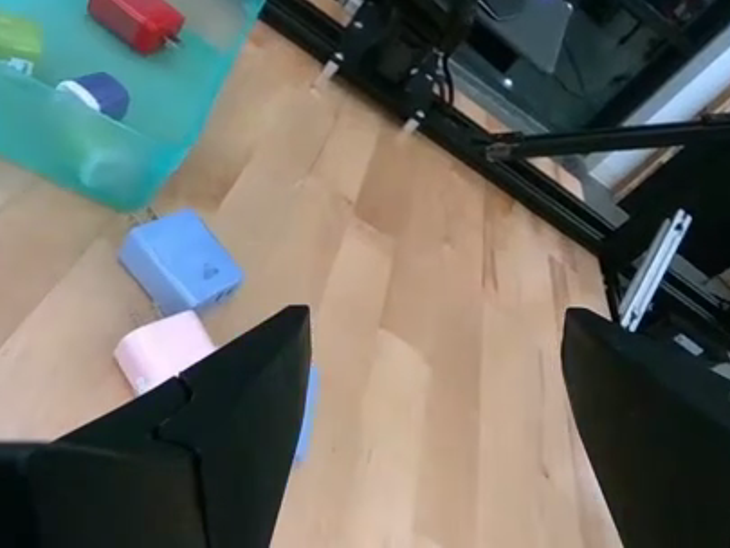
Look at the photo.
If the image were mistakenly rotated a full 360 degrees, which side of centre would the pale pink plug block at (168, 343) land on, left or right?
a: right
b: left
b
Someone facing the camera is told to glance toward the pale pink plug block at (168, 343). With 12 o'clock straight ahead, should they glance nearer 9 o'clock or 3 o'clock?
a: 3 o'clock
b: 9 o'clock
a
